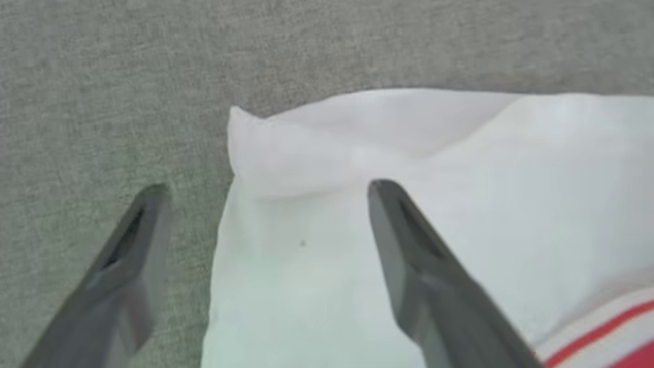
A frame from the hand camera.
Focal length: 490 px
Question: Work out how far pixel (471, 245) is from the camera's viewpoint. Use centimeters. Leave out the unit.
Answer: 16.3

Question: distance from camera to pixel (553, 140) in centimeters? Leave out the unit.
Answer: 16.7

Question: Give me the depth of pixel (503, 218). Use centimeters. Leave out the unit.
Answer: 16.4

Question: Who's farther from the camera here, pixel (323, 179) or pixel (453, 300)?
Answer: pixel (323, 179)

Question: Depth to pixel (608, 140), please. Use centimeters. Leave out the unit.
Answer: 16.9

